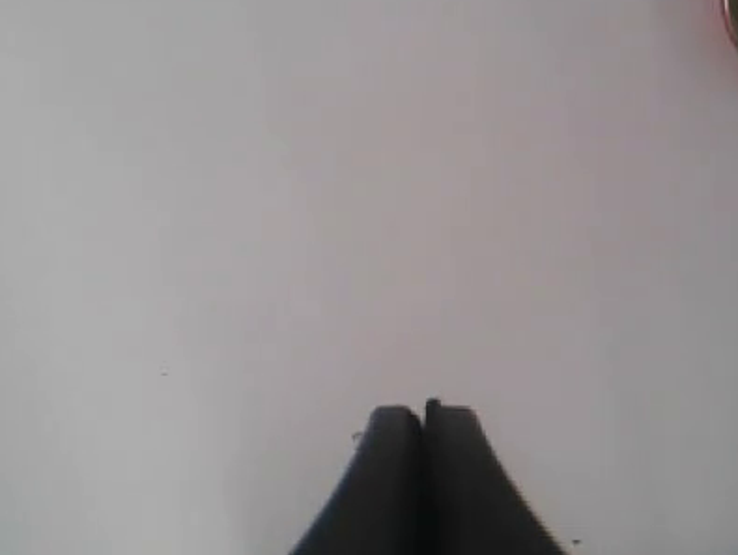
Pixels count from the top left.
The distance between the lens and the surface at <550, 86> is 8.8 in.
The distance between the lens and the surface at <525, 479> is 10.0 in.
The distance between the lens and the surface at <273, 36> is 8.5 in.
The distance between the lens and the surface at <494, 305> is 9.4 in.
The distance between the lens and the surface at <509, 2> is 8.5 in.
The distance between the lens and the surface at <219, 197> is 8.9 in.
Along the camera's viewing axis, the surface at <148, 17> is 8.3 in out.
